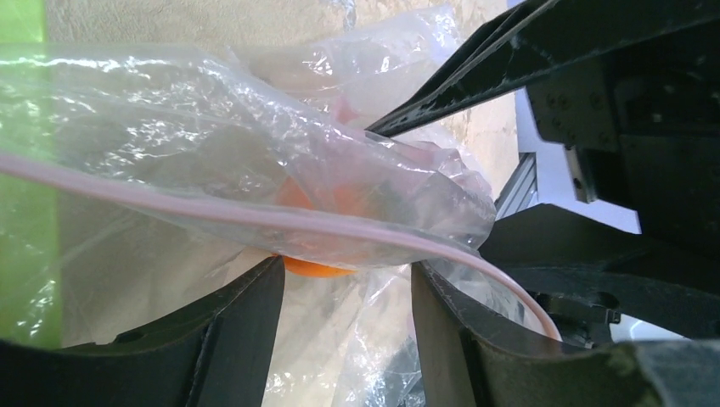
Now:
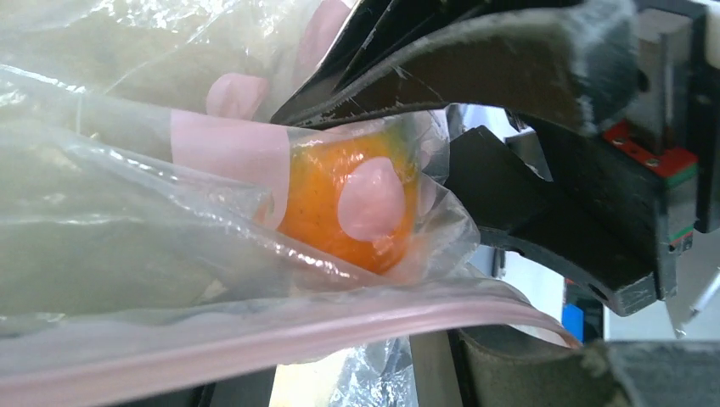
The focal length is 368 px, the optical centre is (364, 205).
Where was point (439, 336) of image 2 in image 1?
on the gripper
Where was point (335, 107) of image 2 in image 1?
moved
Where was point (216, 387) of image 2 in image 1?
on the gripper
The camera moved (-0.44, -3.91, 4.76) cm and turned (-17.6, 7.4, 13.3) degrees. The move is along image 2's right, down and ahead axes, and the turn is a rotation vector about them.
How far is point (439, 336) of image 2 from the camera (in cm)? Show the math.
Match in image 1: it moves with the camera, so can't triangulate
Depth ≈ 8.6 cm
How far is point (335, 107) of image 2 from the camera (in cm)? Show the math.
Match in image 1: it moved, so can't triangulate
Depth ≈ 11.6 cm
